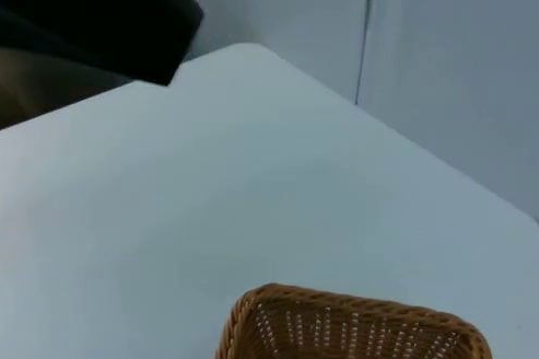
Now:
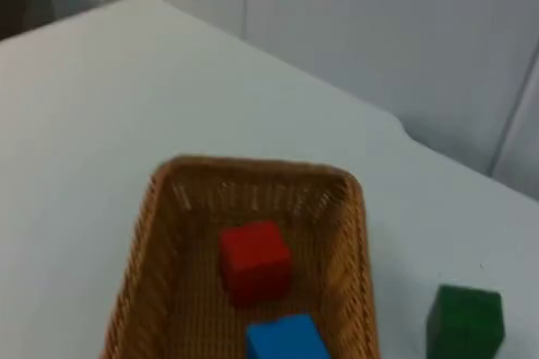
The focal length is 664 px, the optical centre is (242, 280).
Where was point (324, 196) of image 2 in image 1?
[441, 349]
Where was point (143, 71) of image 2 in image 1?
[242, 143]
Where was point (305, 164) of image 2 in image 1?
[421, 309]
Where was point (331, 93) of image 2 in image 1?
[458, 183]
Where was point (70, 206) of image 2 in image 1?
[141, 321]
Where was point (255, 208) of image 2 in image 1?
[353, 352]
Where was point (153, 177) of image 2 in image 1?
[234, 315]
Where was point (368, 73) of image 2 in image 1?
[508, 167]
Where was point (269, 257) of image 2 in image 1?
out of view
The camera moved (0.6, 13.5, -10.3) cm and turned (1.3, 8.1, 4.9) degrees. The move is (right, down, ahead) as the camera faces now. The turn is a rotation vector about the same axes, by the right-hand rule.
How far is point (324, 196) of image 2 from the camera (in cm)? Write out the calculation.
Match in image 1: (441, 349)
Lens distortion: small
Corrected for the turn = (441, 349) rotated by (-1.3, -8.1, -4.9) degrees = (348, 349)
Parallax in y = 349 - 196 = 153 px
Pixels from centre = 349 - 280 = 69 px
Depth = (focal length * move down - pixels from centre * move ahead) / parallax = (664 * 13.5 - 69 * (-10.3)) / 153 = (8964 - (-710.7)) / 153 = 9674.7 / 153 = 63.2 cm
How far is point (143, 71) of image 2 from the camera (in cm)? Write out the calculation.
Match in image 1: (242, 143)
Lens distortion: small
Corrected for the turn = (242, 143) rotated by (-1.3, -8.1, -4.9) degrees = (137, 162)
Parallax in y = 162 - 71 = 91 px
Pixels from centre = 162 - 280 = -118 px
Depth = (focal length * move down - pixels from centre * move ahead) / parallax = (664 * 13.5 - (-118) * (-10.3)) / 91 = (8964 - 1215.4) / 91 = 7748.6 / 91 = 85.1 cm
